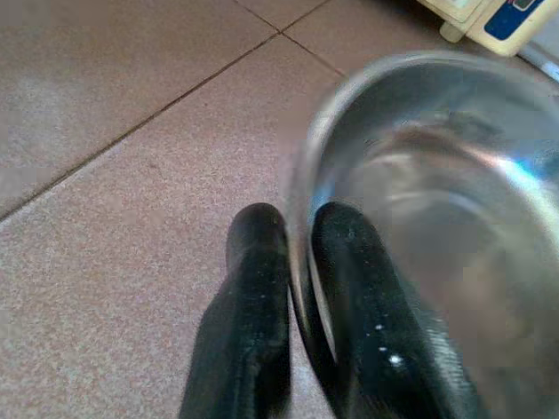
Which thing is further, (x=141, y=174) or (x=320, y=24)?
(x=320, y=24)

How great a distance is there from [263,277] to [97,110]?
0.116 metres

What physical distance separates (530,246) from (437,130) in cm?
6.7

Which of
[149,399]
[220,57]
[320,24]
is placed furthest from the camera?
[320,24]

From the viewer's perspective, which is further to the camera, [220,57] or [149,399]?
[220,57]

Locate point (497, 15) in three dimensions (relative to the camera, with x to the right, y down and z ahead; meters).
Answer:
(0.147, -0.132, 0.241)

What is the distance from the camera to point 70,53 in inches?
6.04

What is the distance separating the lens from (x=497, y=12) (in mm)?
240

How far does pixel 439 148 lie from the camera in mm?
156

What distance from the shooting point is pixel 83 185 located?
4.96 inches

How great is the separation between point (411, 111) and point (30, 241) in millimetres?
142

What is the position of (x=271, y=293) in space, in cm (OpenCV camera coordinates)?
(-0.1, 1.5, 6.3)

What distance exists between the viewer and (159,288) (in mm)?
117

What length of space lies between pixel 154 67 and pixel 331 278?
141 millimetres

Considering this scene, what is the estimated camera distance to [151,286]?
0.383 feet

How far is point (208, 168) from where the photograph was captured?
0.148m

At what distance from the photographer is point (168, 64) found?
171 millimetres

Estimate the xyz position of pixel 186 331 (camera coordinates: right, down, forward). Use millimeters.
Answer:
(-29, 39, 113)

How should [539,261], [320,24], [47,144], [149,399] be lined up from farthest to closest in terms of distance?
1. [320,24]
2. [539,261]
3. [47,144]
4. [149,399]

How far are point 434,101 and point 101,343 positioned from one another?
0.481 feet

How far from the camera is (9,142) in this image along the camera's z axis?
124mm

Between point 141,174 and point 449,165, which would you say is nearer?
point 141,174

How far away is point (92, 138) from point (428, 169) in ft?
0.453
